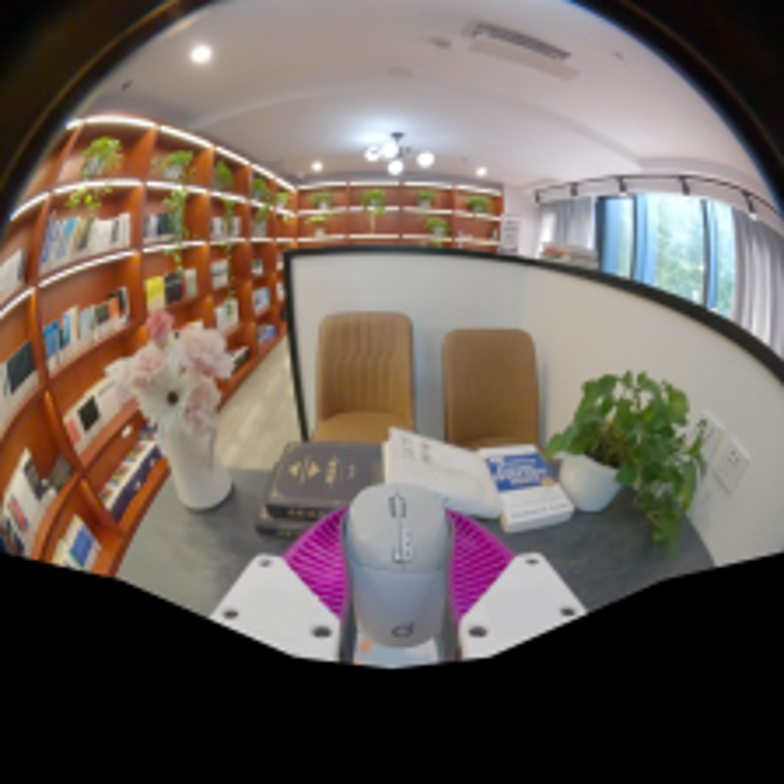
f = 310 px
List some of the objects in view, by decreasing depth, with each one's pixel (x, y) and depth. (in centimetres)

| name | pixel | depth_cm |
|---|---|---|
| green potted plant | [439, 229] | 410.1 |
| green potted plant | [425, 197] | 388.5 |
| green potted plant | [477, 204] | 388.2 |
| green potted plant | [372, 201] | 386.3 |
| gray curtain | [572, 222] | 303.8 |
| green potted plant | [222, 180] | 180.5 |
| brown leather chair | [365, 362] | 130.9 |
| brown leather chair | [491, 386] | 110.5 |
| blue and white book | [533, 498] | 49.3 |
| dark hardcover book | [309, 481] | 48.8 |
| white flower vase | [201, 481] | 46.3 |
| white flower vase | [586, 481] | 45.6 |
| pink flower | [201, 407] | 38.4 |
| pink flower | [197, 351] | 34.1 |
| pink flower | [159, 323] | 31.1 |

